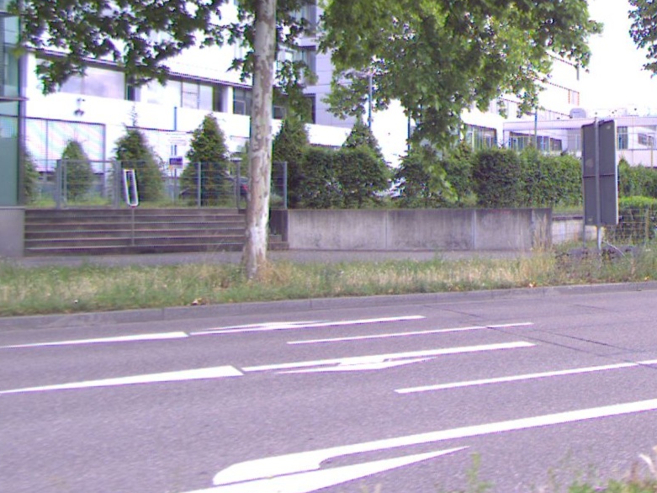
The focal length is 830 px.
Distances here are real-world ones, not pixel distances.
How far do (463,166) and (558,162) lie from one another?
5.00 metres

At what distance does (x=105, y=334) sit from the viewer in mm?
10351

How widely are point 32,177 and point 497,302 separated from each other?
13.8 meters

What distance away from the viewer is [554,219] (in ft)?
86.2

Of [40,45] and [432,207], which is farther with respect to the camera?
[432,207]

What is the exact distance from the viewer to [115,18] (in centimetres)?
1593

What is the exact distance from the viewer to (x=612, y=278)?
14.3 metres

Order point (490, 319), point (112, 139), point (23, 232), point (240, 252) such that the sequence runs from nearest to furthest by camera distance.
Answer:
point (490, 319), point (240, 252), point (23, 232), point (112, 139)

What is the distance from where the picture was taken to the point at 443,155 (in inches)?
995

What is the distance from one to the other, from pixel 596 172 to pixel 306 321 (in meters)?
23.5

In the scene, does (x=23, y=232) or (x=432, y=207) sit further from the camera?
(x=432, y=207)

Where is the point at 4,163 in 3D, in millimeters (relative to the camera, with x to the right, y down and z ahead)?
(-7383, -1935, 21689)

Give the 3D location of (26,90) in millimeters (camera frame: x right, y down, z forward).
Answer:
(-7035, -3662, 21912)

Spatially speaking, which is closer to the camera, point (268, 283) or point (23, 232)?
point (268, 283)

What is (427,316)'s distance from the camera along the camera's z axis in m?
10.8

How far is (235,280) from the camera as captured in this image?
42.8 feet

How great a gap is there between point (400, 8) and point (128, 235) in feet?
29.9

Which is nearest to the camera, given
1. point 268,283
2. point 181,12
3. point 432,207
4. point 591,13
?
point 268,283

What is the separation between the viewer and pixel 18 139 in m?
21.7

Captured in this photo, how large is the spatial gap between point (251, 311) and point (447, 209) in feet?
45.9

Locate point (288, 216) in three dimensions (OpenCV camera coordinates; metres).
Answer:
(-1.06, -0.83, 24.45)

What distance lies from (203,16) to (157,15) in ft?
3.87

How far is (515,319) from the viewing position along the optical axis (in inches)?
399
